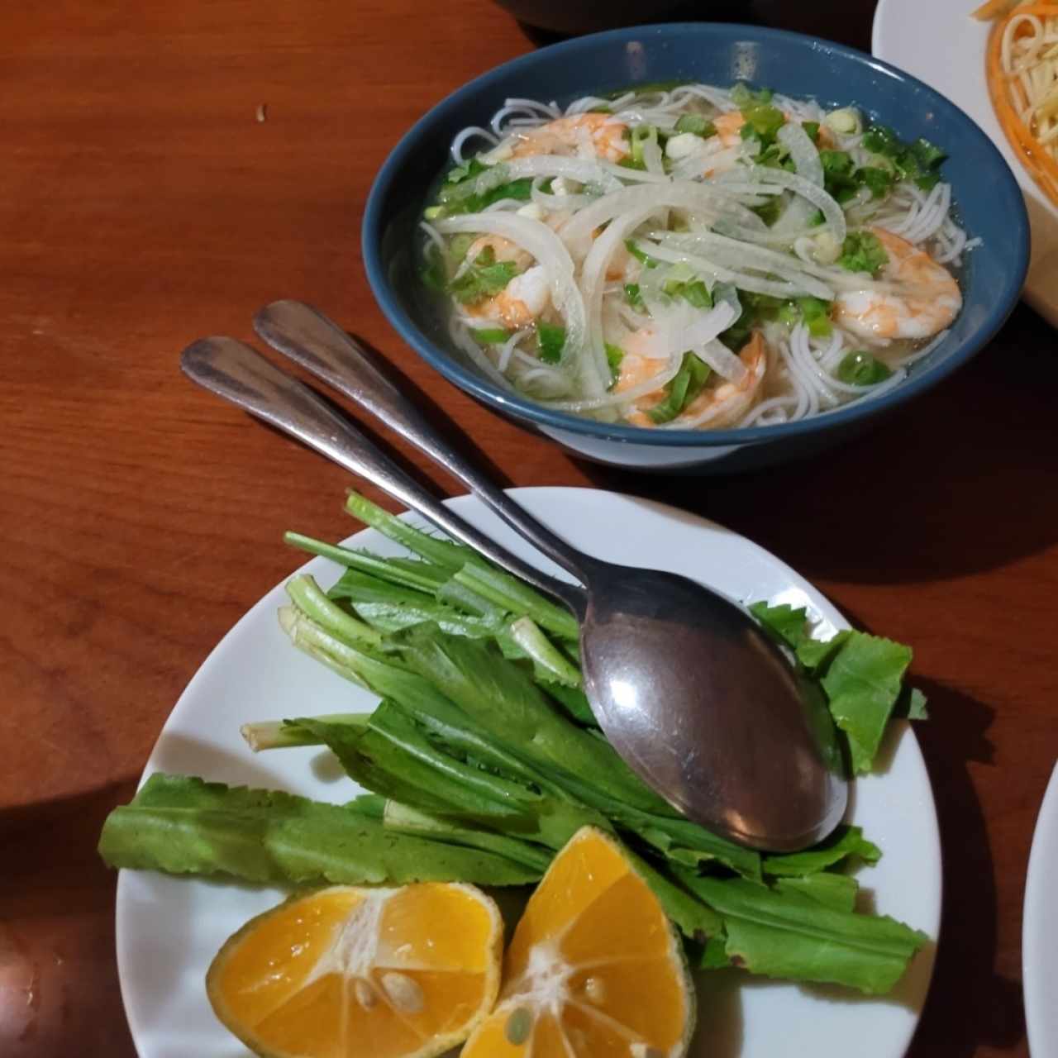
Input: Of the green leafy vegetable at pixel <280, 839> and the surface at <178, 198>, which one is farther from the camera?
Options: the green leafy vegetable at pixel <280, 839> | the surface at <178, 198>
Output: the surface at <178, 198>
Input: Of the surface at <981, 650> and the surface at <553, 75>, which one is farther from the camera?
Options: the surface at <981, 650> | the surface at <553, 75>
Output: the surface at <553, 75>
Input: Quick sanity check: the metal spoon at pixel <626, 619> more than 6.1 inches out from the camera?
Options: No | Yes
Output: Yes
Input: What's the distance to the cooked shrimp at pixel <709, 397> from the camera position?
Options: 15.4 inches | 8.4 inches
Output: 15.4 inches
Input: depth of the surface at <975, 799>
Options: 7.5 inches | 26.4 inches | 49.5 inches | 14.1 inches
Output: 14.1 inches
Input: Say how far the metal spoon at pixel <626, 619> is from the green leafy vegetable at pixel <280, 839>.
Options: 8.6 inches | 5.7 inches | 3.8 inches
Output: 3.8 inches
